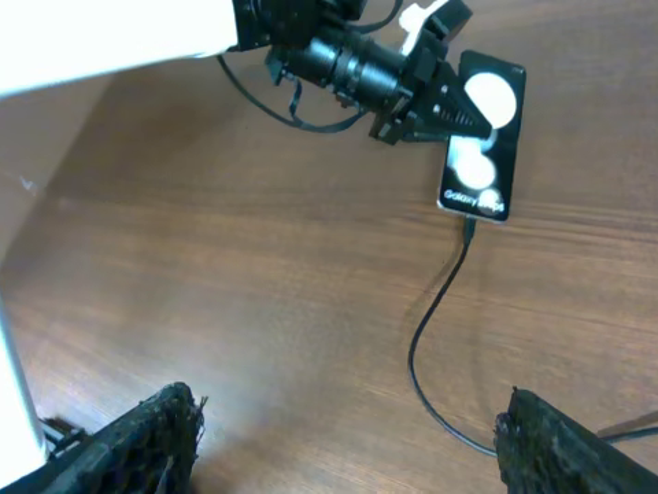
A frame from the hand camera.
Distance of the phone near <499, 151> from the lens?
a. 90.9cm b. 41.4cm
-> b. 41.4cm
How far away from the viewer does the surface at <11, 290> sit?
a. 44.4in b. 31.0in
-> b. 31.0in
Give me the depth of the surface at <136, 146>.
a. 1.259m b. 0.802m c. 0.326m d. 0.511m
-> b. 0.802m
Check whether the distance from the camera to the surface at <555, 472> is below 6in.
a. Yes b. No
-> a. Yes
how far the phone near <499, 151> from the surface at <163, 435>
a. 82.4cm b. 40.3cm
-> b. 40.3cm
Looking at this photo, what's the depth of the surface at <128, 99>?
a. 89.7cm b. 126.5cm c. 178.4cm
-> a. 89.7cm
